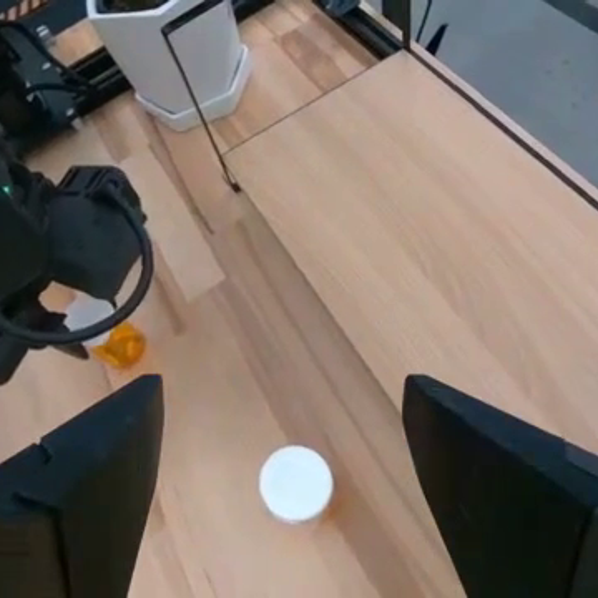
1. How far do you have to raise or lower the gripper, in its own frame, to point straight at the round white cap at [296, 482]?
16.1 centimetres down
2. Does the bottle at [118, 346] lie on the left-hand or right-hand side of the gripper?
left
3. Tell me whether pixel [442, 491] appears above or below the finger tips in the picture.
below
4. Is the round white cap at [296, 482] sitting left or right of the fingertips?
right
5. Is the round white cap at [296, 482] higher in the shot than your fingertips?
no
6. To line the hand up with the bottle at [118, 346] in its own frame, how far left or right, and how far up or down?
11.0 centimetres left, 13.8 centimetres down
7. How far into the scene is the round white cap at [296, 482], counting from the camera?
32.7 centimetres
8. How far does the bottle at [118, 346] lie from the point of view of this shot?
45.3 centimetres
